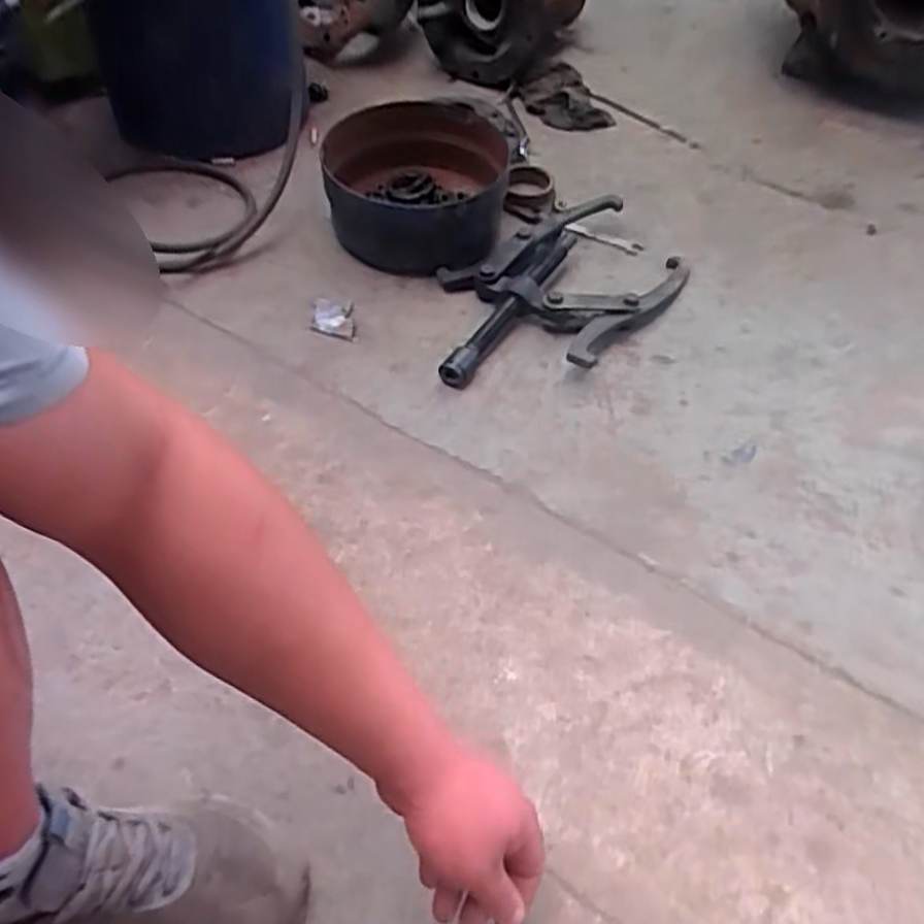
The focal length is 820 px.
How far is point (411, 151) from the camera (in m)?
1.124
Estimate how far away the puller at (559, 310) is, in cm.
107.7
